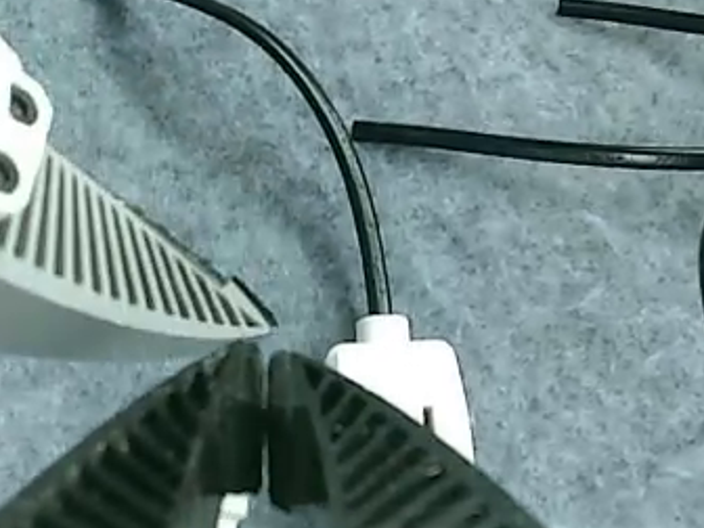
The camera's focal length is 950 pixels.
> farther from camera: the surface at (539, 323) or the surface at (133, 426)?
The surface at (539, 323).
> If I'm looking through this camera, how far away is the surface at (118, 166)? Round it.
25 cm.
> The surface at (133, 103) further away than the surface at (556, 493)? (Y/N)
Y.
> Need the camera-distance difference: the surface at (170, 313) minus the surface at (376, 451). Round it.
3 cm.
